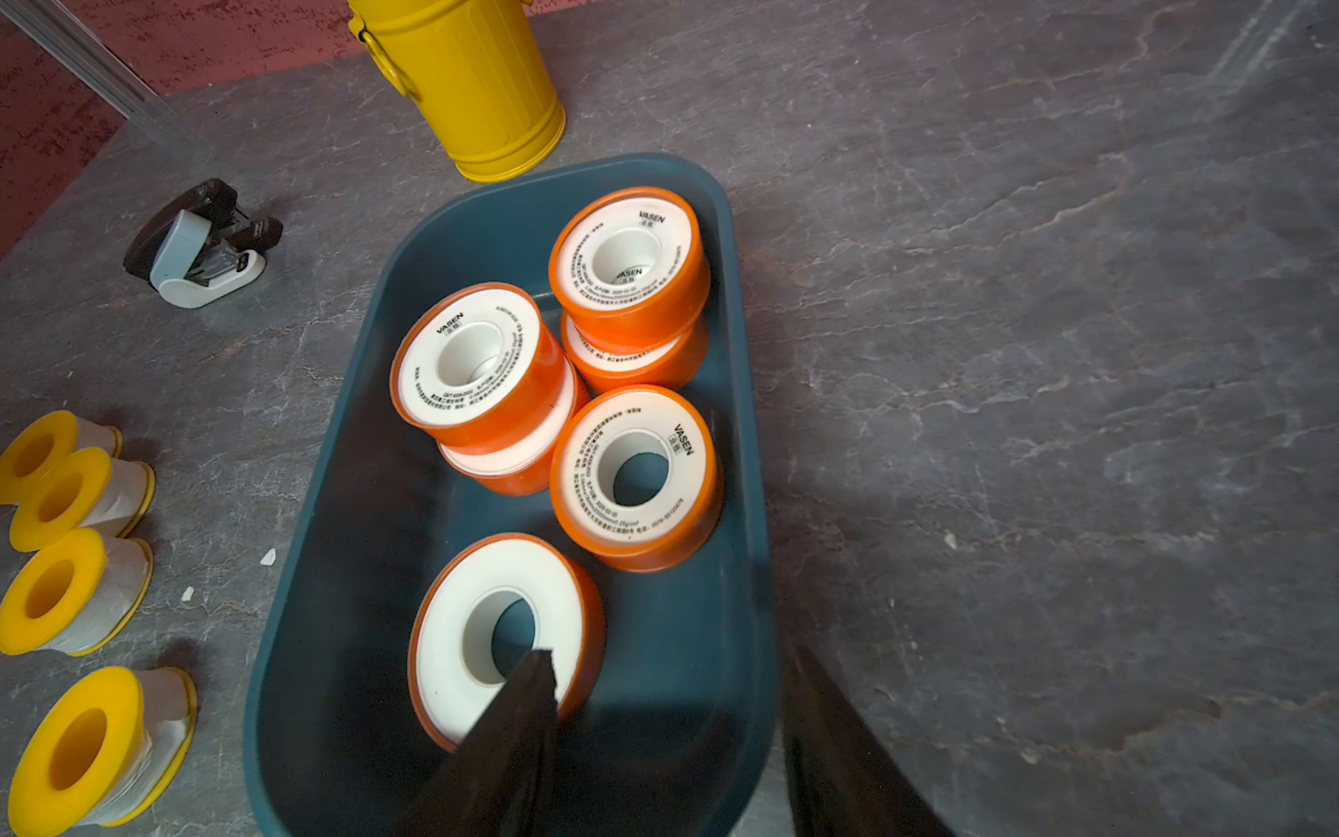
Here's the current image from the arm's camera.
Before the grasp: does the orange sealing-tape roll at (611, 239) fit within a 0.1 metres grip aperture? yep
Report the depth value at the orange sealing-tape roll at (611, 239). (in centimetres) I'd say 21.8 centimetres.
